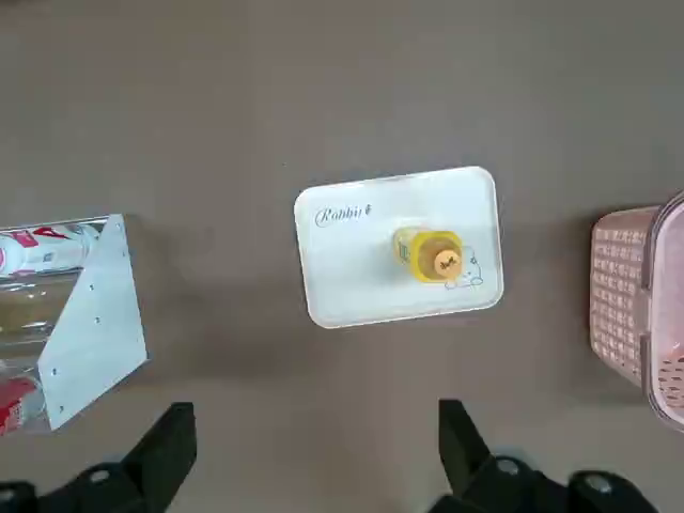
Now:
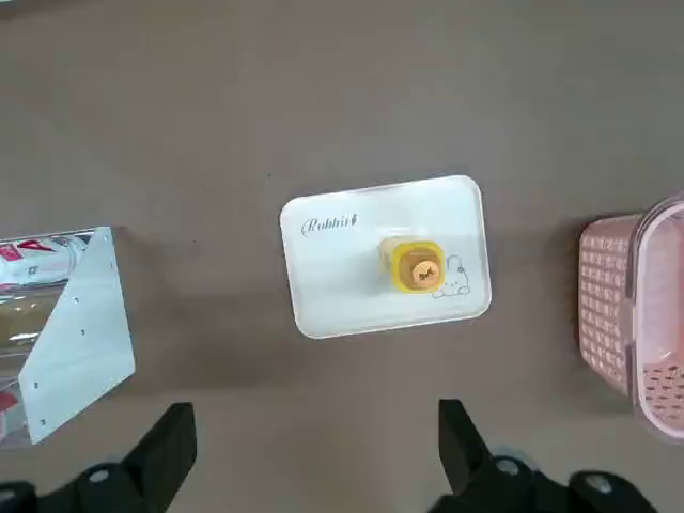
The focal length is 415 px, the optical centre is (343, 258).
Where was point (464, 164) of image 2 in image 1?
[476, 155]
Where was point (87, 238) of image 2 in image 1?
[99, 226]
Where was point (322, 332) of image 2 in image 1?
[335, 323]
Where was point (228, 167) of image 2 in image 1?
[241, 156]
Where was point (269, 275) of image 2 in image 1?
[282, 264]
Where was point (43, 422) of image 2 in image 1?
[61, 408]
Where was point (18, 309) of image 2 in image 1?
[31, 296]
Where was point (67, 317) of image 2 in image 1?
[83, 305]
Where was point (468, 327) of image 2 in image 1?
[481, 318]
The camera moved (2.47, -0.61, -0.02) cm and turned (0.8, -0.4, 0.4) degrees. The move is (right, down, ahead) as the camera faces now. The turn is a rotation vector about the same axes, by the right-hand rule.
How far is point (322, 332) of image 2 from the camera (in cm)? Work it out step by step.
In image 1: (335, 323)
Lens distortion: small
With the camera's turn undone = (335, 323) rotated by (-0.8, 0.4, -0.4) degrees = (338, 329)
Parallax in x = 338 - 322 = 16 px
Pixels from centre = 338 - 343 = -5 px
Depth = (focal length * move right - pixels from centre * move ahead) / parallax = (415 * 2.47 - (-5) * (-0.02)) / 16 = (1025.05 - 0.1) / 16 = 1024.95 / 16 = 64.1 cm
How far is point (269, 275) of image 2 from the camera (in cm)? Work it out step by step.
In image 1: (282, 264)
Lens distortion: small
With the camera's turn undone = (282, 264) rotated by (-0.8, 0.4, -0.4) degrees = (285, 270)
Parallax in x = 285 - 269 = 16 px
Pixels from centre = 285 - 343 = -58 px
Depth = (focal length * move right - pixels from centre * move ahead) / parallax = (415 * 2.47 - (-58) * (-0.02)) / 16 = (1025.05 - 1.16) / 16 = 1023.89 / 16 = 64.0 cm
